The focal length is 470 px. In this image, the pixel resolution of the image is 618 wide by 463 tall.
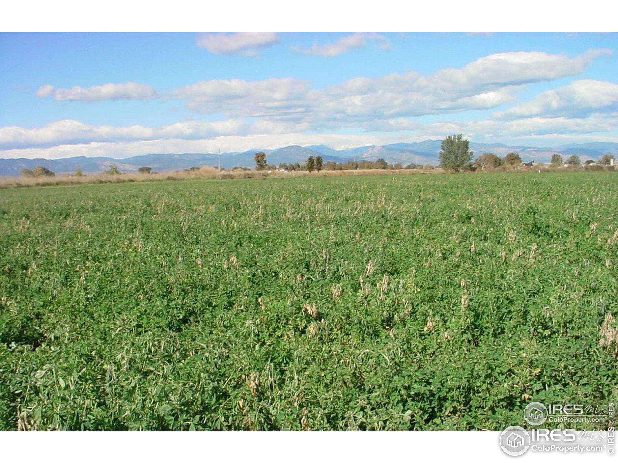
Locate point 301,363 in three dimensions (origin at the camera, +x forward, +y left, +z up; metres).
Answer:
(5.68, 0.09, -1.60)

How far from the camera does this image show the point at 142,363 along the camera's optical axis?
5.77m

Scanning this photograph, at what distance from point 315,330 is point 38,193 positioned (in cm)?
3672

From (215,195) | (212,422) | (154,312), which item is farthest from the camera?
(215,195)

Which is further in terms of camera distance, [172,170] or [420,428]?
[172,170]

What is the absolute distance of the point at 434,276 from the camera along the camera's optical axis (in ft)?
27.9

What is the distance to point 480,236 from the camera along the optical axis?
12.2 meters

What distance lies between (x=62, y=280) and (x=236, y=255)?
3.51 metres

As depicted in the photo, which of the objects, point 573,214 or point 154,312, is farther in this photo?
point 573,214

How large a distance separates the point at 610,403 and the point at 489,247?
20.8 ft

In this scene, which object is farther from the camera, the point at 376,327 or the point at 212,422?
the point at 376,327

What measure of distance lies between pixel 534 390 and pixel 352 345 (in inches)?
86.7

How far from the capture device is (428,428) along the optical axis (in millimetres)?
4711

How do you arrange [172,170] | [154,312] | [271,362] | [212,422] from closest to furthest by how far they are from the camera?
1. [212,422]
2. [271,362]
3. [154,312]
4. [172,170]

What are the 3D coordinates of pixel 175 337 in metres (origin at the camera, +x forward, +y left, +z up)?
(6.62, 1.88, -1.50)

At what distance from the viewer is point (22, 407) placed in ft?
16.3

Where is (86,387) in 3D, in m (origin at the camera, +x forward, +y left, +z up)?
(5.19, 2.45, -1.72)

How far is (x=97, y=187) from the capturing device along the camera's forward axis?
146ft

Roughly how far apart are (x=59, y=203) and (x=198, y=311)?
66.0ft

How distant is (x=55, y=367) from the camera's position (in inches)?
219

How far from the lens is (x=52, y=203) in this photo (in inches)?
962

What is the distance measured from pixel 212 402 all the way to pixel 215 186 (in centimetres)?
3494

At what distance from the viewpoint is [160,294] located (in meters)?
8.23
